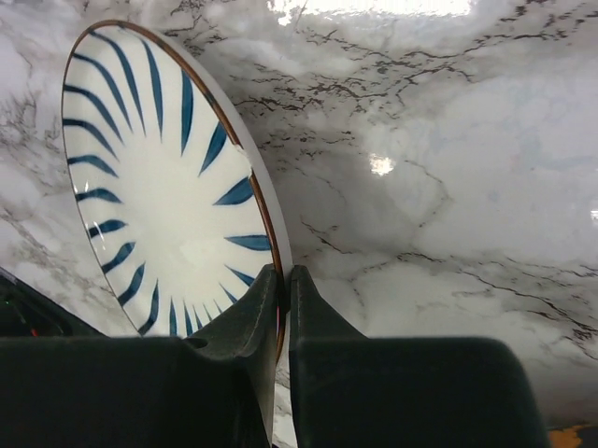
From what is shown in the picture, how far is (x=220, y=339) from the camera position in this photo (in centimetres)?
7.6

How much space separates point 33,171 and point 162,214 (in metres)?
0.181

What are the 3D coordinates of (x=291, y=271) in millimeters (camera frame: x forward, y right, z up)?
(134, -3, -16)

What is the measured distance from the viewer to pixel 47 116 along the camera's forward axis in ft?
0.864

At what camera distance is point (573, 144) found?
114mm

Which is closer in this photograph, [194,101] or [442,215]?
[442,215]

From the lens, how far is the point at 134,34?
0.170 metres

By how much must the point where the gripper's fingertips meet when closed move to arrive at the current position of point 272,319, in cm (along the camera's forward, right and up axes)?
(-6.0, -0.1, -0.3)

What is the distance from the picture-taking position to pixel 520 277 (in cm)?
13.8

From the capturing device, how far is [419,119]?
0.135 meters

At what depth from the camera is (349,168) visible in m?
0.157

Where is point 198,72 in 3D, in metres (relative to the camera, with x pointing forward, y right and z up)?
(0.142, -0.040, 0.060)

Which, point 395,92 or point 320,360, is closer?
point 320,360

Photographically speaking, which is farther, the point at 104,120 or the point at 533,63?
the point at 104,120

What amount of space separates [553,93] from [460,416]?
119mm

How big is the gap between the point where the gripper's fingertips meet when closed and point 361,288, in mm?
47

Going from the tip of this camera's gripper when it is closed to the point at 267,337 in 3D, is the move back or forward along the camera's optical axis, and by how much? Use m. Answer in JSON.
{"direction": "back", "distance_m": 0.072}

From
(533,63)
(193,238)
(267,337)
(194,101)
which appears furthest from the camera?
(193,238)

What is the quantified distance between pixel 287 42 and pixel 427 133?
0.068 meters

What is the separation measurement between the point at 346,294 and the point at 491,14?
129mm

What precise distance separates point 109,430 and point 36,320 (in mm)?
512

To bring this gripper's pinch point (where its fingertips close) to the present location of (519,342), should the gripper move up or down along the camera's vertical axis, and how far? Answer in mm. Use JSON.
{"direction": "down", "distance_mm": 28}

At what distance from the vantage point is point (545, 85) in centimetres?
11.2

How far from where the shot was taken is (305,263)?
191mm

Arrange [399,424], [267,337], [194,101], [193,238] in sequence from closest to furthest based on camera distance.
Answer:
[399,424], [267,337], [194,101], [193,238]

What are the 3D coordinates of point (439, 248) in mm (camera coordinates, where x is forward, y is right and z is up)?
(150, 57, -9)

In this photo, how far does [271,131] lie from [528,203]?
10.9 centimetres
